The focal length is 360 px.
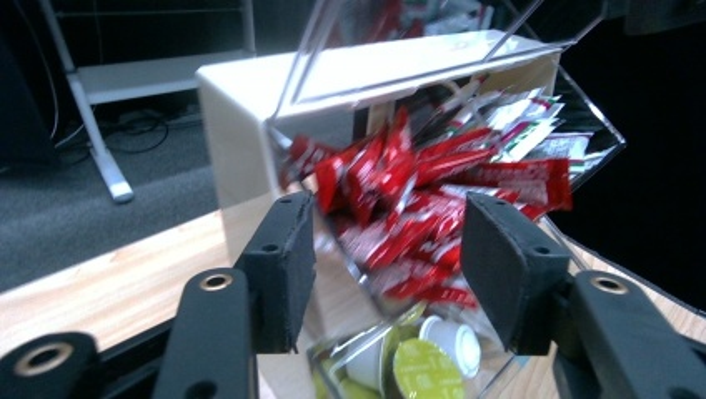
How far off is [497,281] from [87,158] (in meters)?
1.920

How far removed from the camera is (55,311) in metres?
0.332

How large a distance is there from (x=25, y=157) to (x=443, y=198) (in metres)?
1.639

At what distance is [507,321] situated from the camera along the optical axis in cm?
7.6

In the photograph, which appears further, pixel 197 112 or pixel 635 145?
pixel 197 112

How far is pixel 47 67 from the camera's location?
144.2 cm

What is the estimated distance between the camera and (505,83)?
0.967 ft

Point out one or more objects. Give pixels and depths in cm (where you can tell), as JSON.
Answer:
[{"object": "white capsule", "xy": [450, 338], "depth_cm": 26.5}, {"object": "transparent lid", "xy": [433, 32]}, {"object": "yellow-green capsule", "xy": [427, 369], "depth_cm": 23.8}]

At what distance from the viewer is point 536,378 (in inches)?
13.07

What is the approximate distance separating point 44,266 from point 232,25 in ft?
4.157

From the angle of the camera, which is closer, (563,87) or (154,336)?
(154,336)

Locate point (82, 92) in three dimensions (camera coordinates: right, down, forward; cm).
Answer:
(-105.0, -41.9, 138.9)

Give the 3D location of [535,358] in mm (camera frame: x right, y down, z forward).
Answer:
(176, 153, 347)

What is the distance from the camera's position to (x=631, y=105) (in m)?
1.024

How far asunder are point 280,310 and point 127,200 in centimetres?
157.6

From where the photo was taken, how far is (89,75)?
1.427 m

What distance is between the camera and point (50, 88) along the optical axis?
1477 mm
